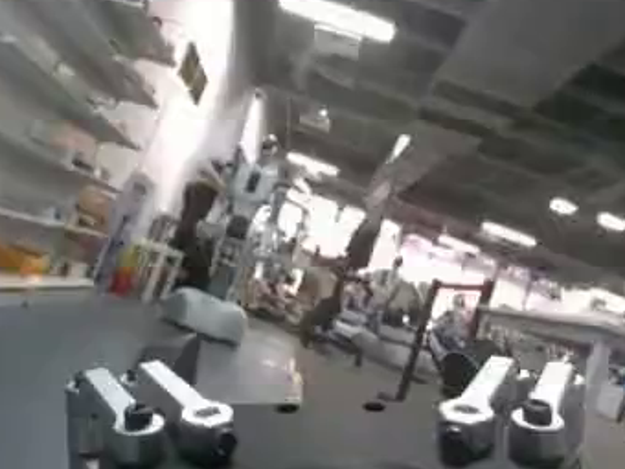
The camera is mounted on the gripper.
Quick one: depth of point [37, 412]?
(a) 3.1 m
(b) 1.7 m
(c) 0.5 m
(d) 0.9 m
(b) 1.7 m
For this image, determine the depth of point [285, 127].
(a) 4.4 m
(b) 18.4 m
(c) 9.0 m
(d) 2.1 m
(c) 9.0 m
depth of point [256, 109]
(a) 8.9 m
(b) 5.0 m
(a) 8.9 m
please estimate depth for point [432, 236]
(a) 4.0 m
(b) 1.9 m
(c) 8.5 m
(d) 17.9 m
(c) 8.5 m
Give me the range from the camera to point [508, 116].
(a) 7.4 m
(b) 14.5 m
(a) 7.4 m
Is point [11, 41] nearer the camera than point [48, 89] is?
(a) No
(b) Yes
(b) Yes
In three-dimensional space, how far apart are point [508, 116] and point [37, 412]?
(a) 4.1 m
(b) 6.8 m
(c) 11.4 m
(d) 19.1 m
(b) 6.8 m
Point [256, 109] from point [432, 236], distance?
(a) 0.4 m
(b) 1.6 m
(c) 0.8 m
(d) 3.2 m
(d) 3.2 m
